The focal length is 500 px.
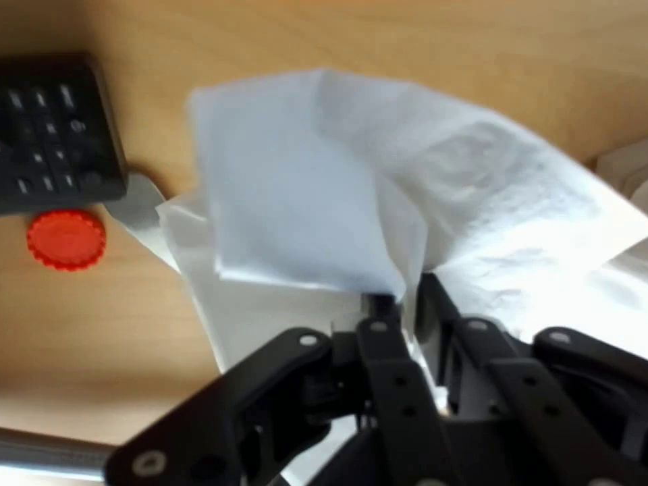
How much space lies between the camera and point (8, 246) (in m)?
0.220

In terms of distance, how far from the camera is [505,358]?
4.35 inches

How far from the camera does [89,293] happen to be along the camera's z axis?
0.245 meters

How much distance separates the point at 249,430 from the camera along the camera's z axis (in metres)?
0.096

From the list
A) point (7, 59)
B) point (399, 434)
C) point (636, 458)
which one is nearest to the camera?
point (399, 434)

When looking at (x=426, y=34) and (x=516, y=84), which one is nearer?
(x=426, y=34)

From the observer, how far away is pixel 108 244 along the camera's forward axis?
23.2cm

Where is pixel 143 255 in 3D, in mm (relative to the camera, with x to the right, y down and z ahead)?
(-88, 6, 241)

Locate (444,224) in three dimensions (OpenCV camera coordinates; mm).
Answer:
(38, -6, 157)

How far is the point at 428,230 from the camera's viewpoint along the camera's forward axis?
157 mm

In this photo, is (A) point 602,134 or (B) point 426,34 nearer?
(B) point 426,34

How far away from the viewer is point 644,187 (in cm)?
27.6

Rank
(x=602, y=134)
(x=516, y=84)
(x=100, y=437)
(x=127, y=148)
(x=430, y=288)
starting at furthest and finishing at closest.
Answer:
1. (x=100, y=437)
2. (x=602, y=134)
3. (x=516, y=84)
4. (x=127, y=148)
5. (x=430, y=288)

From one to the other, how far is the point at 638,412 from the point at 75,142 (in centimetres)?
19.0

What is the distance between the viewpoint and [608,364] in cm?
11.0

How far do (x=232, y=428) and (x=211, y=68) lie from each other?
0.153 m

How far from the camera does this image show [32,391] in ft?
0.897

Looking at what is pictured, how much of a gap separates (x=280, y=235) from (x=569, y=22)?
17.3cm

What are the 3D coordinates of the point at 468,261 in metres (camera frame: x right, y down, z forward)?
(0.047, 0.006, 0.162)

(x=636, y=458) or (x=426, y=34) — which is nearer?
(x=636, y=458)

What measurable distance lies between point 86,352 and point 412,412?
231mm

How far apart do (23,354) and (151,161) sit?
132mm

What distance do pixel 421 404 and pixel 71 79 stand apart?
0.157m
